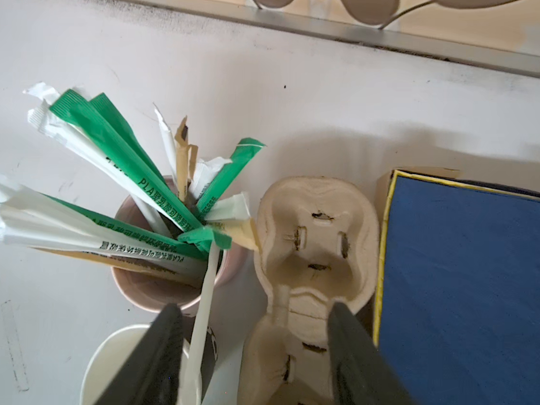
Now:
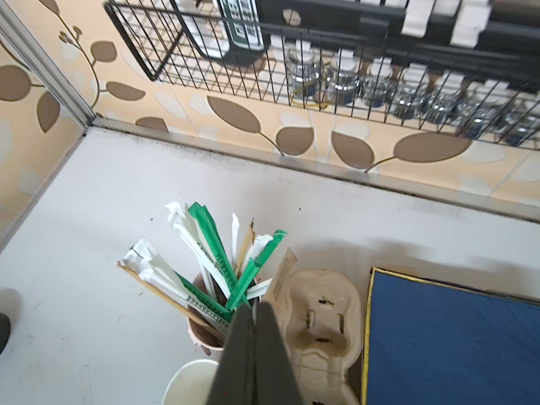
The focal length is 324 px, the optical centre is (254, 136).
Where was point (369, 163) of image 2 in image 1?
[390, 13]
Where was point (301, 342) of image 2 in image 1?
[287, 271]
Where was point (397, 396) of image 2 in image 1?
[420, 341]
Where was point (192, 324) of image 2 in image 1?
[121, 274]
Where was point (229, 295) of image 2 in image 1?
[182, 227]
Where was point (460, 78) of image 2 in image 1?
out of view
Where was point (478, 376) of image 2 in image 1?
[535, 312]
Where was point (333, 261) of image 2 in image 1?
[332, 157]
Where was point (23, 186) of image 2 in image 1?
out of view
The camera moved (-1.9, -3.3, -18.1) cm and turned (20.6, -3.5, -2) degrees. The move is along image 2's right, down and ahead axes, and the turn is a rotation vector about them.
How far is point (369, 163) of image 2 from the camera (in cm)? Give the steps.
In image 1: (390, 13)
Lens distortion: small, but non-square pixels can throw off triangulation
Estimated depth ~ 57.8 cm
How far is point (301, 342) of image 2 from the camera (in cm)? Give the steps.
In image 1: (287, 271)
Lens distortion: small, but non-square pixels can throw off triangulation
Estimated depth ~ 41.7 cm
